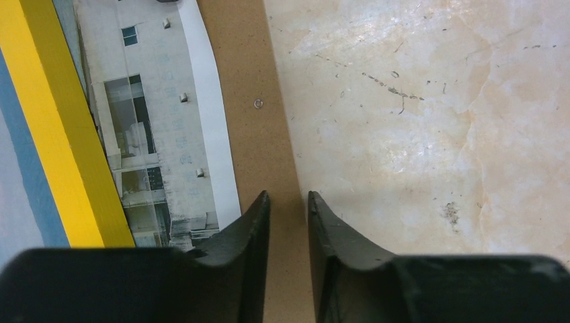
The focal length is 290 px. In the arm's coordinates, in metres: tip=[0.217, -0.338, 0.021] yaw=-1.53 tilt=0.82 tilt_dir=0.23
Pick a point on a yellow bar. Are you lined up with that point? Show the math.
Yellow bar: pixel (32, 40)
Going straight down, the gripper lands at: (290, 198)
Offset right in the image: about -0.126 m
Offset up in the image: about 0.079 m
Image right, in the arm's axes = (cos(yaw), sin(yaw)) = (cos(-1.53), sin(-1.53)) = (0.041, -0.999)
Image up, in the arm's axes = (-sin(yaw), cos(yaw)) = (0.999, 0.041)
Move = offset right * image right + offset up * image up = -0.126 * (0.041, -0.999) + 0.079 * (0.999, 0.041) = (0.074, 0.129) m
Goal = tip + move = (0.217, -0.338) + (0.074, 0.129) = (0.291, -0.209) m
Length of the move = sqrt(0.074^2 + 0.129^2) = 0.149 m
Lined up (within 0.02 m)? 0.149 >= 0.02, so no
